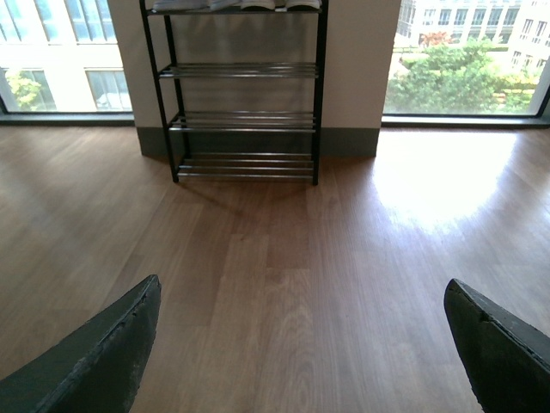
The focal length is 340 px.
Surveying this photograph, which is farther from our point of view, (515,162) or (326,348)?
(515,162)

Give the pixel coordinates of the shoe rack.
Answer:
(245, 120)

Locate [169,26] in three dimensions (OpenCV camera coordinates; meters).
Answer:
(-0.359, -0.627, 1.156)

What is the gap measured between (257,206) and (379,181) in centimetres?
45.9

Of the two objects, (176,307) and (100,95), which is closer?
(176,307)

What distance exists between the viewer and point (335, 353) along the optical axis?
659mm

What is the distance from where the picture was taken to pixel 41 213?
3.481 feet

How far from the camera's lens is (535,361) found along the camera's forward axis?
6.8 cm

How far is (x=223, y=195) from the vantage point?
45.25 inches

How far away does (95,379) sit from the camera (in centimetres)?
6.9

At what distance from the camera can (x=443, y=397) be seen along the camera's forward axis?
0.58m

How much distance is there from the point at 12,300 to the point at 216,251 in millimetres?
472

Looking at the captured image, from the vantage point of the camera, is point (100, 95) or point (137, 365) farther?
point (100, 95)

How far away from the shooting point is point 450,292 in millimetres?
96

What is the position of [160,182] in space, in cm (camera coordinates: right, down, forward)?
(-41.5, -10.0, 123.5)

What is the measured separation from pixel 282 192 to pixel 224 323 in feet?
1.82

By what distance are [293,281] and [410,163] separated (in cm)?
81.8

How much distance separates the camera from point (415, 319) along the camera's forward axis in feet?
2.36
